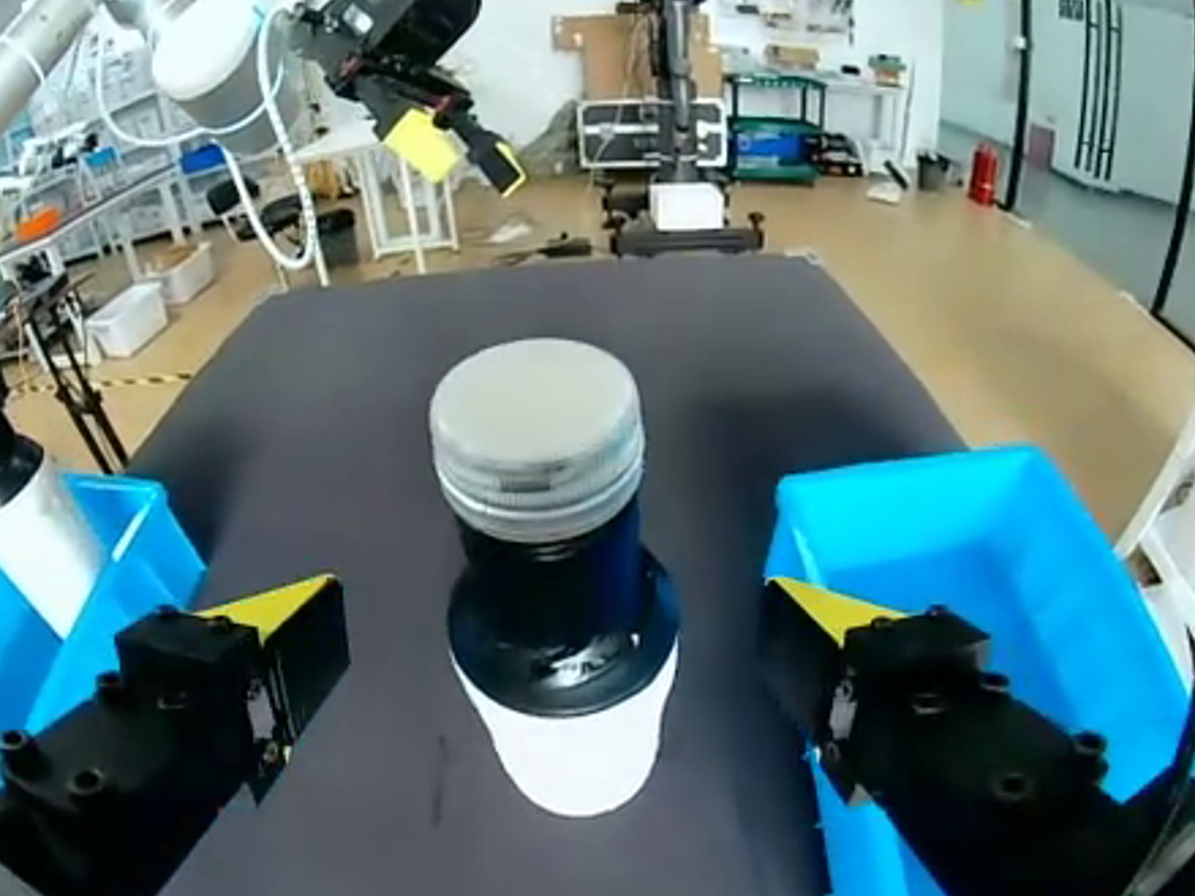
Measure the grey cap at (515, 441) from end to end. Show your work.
True size ≈ 3.8 cm
Endpoints: (434, 441), (643, 441)
Apparent size = 643 - 434 = 209 px
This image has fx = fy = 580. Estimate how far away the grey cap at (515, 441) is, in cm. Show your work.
Distance from the camera = focal length · true size / apparent size = 580 · 3.8 / 209 = 10.5 cm
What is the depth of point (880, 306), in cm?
214.7
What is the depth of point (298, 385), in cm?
47.4
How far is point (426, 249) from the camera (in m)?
2.852
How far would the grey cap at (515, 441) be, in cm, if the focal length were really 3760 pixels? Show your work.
Distance from the camera = focal length · true size / apparent size = 3760 · 3.8 / 209 = 68.4 cm
